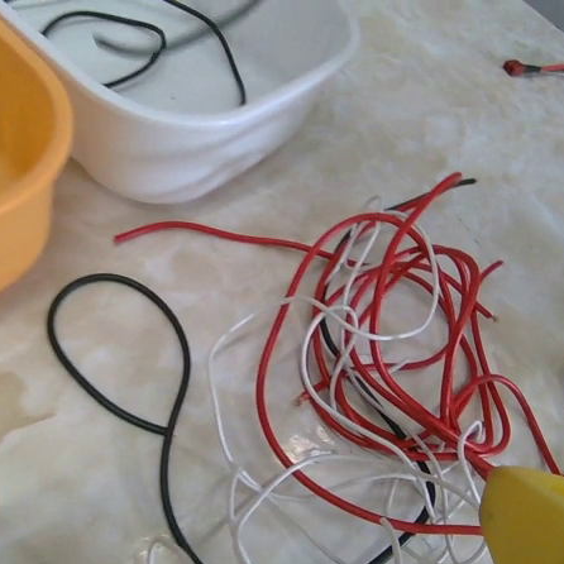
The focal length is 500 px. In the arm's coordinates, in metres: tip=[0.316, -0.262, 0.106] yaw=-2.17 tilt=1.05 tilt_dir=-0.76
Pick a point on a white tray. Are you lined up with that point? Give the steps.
White tray: pixel (161, 139)
Going straight down, the gripper lands at: (159, 549)
Gap right in the image ≈ -0.020 m
Gap up in the image ≈ 0.134 m
Image right, in the arm's axes = (cos(yaw), sin(yaw)) = (cos(-2.17), sin(-2.17)) = (-0.564, -0.826)
Image up, in the arm's axes = (-sin(yaw), cos(yaw)) = (0.826, -0.564)
Move = gap right × image right + gap up × image up = -0.020 × (-0.564, -0.826) + 0.134 × (0.826, -0.564) = (0.122, -0.059) m
Goal = tip + move = (0.316, -0.262) + (0.122, -0.059) = (0.438, -0.321) m
Distance to move = √(0.122² + (-0.059)²) = 0.136 m
Lined up (within 0.02 m)? 0.136 ≥ 0.02, so no
